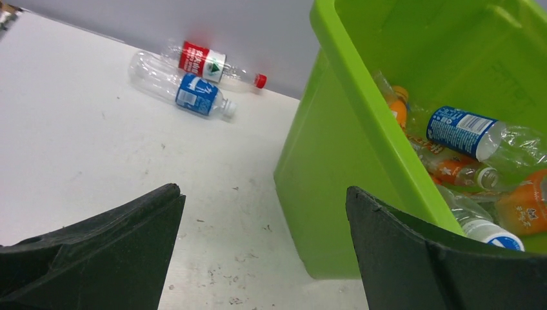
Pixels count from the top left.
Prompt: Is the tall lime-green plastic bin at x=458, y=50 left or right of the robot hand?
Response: Right

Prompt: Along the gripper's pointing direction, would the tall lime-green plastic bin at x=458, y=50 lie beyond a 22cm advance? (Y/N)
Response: Y

